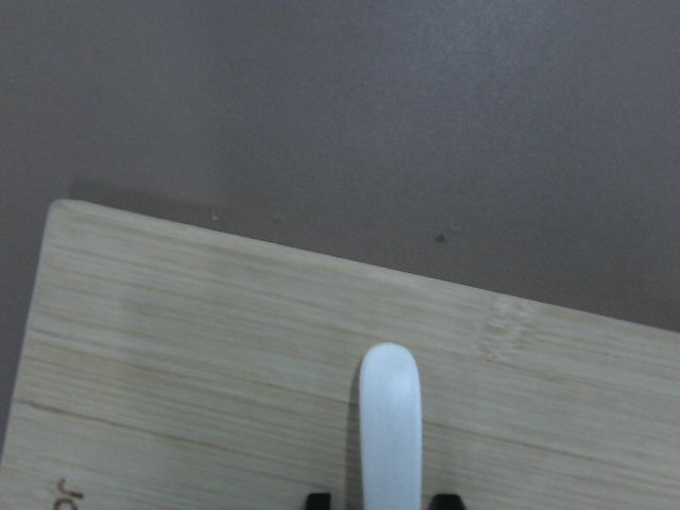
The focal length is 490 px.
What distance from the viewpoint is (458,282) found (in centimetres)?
16.4

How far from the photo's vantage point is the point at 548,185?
0.16 m

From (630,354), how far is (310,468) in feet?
0.34

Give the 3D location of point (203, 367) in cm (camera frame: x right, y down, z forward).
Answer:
(-4.2, 3.5, 15.0)

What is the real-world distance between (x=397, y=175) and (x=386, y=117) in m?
0.02

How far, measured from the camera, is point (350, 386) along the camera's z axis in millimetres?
149

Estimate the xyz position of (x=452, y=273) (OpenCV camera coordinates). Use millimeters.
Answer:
(37, 7, 164)

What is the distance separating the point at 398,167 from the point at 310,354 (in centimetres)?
6.7

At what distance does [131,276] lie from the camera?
0.15 meters

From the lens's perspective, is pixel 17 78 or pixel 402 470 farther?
pixel 17 78

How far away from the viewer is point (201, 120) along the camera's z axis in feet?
0.54

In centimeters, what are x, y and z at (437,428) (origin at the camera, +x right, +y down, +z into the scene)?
(2.9, 5.3, 14.9)

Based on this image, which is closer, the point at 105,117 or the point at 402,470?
the point at 402,470

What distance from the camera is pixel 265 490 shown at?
15.1 cm

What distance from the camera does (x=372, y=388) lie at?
143mm

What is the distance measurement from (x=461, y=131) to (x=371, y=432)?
0.10m

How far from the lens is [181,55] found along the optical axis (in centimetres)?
16.4

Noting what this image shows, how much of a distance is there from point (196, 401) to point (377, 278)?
6.7 centimetres

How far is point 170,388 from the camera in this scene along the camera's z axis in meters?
0.15

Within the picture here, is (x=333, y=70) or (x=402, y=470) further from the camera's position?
(x=333, y=70)

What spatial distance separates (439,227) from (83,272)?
0.11 meters
